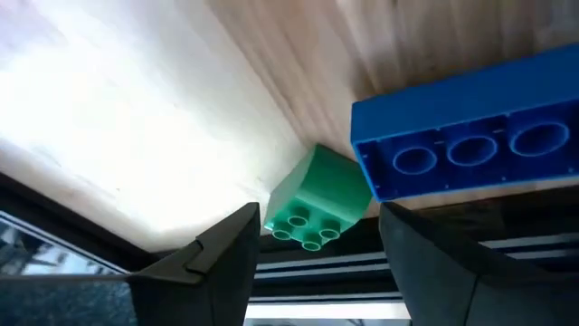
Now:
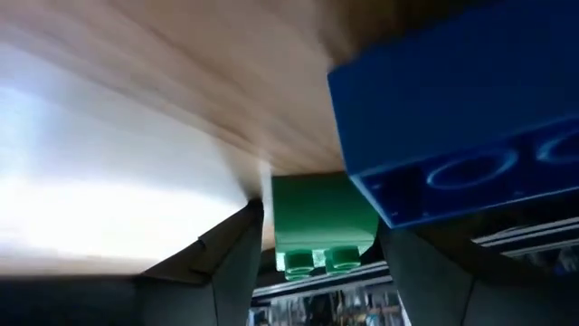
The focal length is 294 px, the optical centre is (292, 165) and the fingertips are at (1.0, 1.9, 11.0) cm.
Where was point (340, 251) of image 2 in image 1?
[327, 220]
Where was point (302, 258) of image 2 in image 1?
[300, 212]
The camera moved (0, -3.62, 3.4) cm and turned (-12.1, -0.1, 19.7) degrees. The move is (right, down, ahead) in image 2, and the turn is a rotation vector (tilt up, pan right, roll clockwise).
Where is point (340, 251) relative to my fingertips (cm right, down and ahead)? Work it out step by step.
Same point in image 1: (327, 220)
Lens distortion: small
Corrected for the turn = (327, 220) rotated by (12.1, 0.1, -19.7) degrees = (333, 144)
Parallax in y = 144 − 251 = -107 px
Pixels from centre = 144 − 165 = -21 px
Depth = (focal length × move down − pixels from centre × move ahead) ÷ parallax = (294 × (-3.62) − (-21) × 3.4) ÷ (-107) = (-1064.28 − (-71.4)) ÷ (-107) = -992.88 ÷ (-107) = 9.3 cm
Right of the camera = (x − centre x) × depth ÷ focal length = (340 − 292) × 9.3 ÷ 294 = 1.5 cm
Down from the camera = (y − centre y) × depth ÷ focal length = (251 − 165) × 9.3 ÷ 294 = 2.7 cm
From the fingertips = (right, down, depth) − fingertips = (1.5, 2.7, 9.3) − (1.0, 1.9, 11.0) = (0.5, 0.8, -1.7) cm
Between the fingers? yes
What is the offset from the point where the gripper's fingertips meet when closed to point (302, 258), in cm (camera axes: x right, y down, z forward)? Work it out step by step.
Same point in image 1: (300, 212)
Lens distortion: small
Corrected for the turn = (300, 212) rotated by (12.1, 0.1, -19.7) degrees = (305, 145)
Parallax in y = 145 − 258 = -113 px
Pixels from centre = 145 − 165 = -20 px
Depth = (focal length × move down − pixels from centre × move ahead) ÷ parallax = (294 × (-3.62) − (-20) × 3.4) ÷ (-113) = (-1064.28 − (-68)) ÷ (-113) = -996.28 ÷ (-113) = 8.8 cm
Right of the camera = (x − centre x) × depth ÷ focal length = (302 − 292) × 8.8 ÷ 294 = 0.3 cm
Down from the camera = (y − centre y) × depth ÷ focal length = (258 − 165) × 8.8 ÷ 294 = 2.8 cm
From the fingertips = (right, down, depth) − fingertips = (0.3, 2.8, 8.8) − (1.0, 1.9, 11.0) = (-0.7, 0.9, -2.2) cm
Between the fingers? yes
